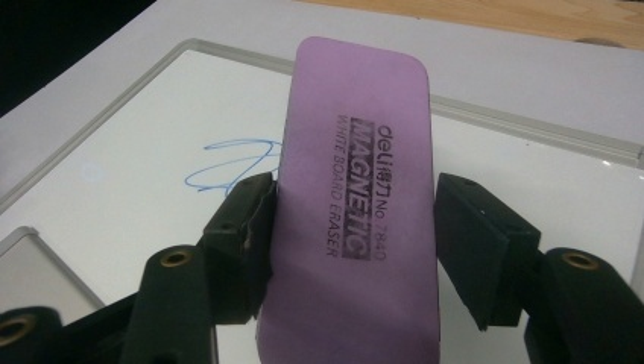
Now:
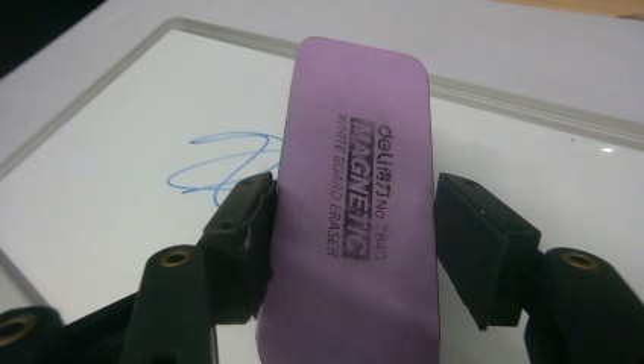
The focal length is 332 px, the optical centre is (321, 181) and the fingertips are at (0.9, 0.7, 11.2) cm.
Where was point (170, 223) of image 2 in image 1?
[186, 219]
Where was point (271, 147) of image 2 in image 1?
[274, 152]
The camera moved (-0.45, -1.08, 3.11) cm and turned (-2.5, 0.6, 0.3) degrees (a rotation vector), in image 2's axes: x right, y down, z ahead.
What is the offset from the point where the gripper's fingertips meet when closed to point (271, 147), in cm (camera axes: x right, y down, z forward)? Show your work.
In image 1: (274, 152)
Lens distortion: small
Without the rotation = (274, 152) rotated by (2.5, -0.6, -0.3) degrees = (270, 138)
Shift in y = 138 - 147 = -9 px, too small to triangulate
Depth by eye: about 22.3 cm
Right of the camera = (x - centre x) * depth / focal length = (271 - 321) * 22.3 / 332 = -3.4 cm
Down from the camera = (y - centre y) * depth / focal length = (147 - 181) * 22.3 / 332 = -2.3 cm
Offset = (right, down, depth) - fingertips = (-3.4, -2.3, 22.3) - (0.9, 0.7, 11.2) = (-4.3, -3.0, 11.1) cm
If I closed now, would that point be between the fingertips? no
